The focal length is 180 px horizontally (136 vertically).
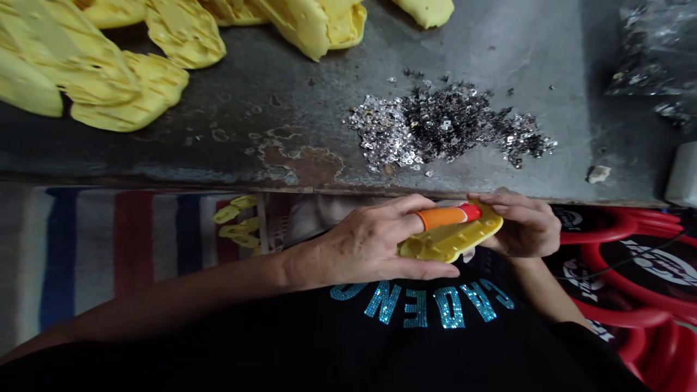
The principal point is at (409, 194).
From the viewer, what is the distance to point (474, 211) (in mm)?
162

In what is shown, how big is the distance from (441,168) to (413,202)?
0.358 ft

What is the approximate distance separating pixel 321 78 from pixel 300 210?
28.6cm

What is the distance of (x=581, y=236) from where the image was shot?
0.516 m

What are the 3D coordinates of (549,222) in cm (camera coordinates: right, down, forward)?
(11.1, 2.9, 13.9)

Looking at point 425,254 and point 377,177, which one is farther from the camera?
point 377,177

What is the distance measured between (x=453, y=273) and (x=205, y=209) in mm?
1155

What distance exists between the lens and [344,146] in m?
0.230

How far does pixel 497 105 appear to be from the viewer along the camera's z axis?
0.895 ft

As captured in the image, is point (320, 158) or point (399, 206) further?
point (320, 158)

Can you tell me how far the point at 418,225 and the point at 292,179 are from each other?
18.0 cm

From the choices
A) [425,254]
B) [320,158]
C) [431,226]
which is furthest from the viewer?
[320,158]

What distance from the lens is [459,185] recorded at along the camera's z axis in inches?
9.84

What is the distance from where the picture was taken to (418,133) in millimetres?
231

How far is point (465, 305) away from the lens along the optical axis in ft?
0.491

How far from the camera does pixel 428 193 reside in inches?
9.45

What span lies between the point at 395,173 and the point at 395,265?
14.8 cm

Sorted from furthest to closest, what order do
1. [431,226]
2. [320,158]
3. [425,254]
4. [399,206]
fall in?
[320,158] > [425,254] > [399,206] > [431,226]

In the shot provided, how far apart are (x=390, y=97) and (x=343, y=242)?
256 mm

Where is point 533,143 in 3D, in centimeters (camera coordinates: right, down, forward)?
(18.9, -10.2, 26.7)

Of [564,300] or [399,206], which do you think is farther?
[564,300]

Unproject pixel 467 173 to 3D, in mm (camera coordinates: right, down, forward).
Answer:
(84, -40, 254)

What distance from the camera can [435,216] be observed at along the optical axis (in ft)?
0.457
